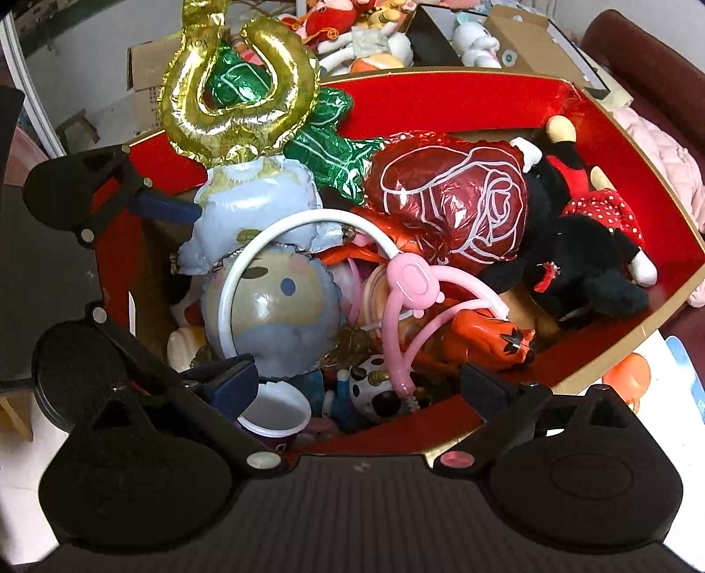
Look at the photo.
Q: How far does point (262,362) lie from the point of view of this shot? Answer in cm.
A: 20
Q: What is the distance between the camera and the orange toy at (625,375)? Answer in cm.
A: 30
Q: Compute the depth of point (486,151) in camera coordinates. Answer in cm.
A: 23
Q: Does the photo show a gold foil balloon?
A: Yep.
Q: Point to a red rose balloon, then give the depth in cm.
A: (449,198), 22 cm
